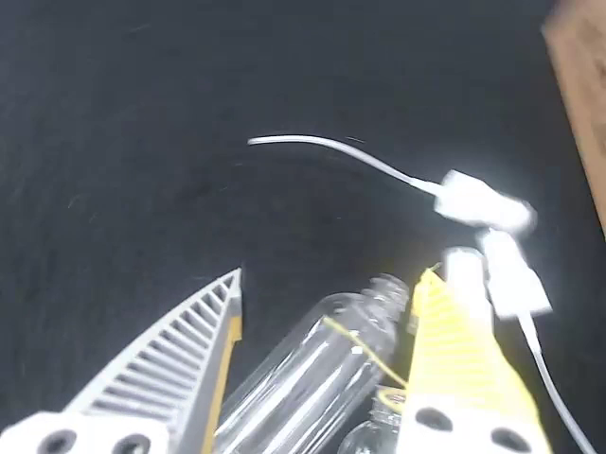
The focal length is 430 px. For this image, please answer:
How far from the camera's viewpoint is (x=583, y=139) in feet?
0.846

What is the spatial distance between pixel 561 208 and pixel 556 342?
0.074 m

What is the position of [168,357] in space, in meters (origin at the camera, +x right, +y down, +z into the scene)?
(-0.026, 0.028, 0.090)

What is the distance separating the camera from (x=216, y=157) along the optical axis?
25.3 cm

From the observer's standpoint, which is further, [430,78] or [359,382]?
[430,78]

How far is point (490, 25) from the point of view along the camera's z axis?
0.937 ft

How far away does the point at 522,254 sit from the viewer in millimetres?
228

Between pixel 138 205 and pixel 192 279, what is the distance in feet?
0.181

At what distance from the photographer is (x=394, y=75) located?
0.267 m

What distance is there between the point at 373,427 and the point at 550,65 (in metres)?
0.243

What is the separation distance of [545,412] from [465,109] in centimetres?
17.0

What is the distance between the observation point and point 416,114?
0.257 m

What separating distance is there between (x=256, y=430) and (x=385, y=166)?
15.3cm

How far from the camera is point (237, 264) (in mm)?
230

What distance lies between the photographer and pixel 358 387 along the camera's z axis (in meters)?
0.206

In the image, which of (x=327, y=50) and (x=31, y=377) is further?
(x=327, y=50)

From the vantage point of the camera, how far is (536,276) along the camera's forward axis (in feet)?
0.726

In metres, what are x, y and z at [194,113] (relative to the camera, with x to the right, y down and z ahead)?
(-0.061, -0.067, 0.264)

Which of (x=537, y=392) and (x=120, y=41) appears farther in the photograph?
(x=120, y=41)

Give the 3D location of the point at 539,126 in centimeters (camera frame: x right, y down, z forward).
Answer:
(14.7, -5.7, 25.7)

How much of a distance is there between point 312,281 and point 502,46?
19.8cm
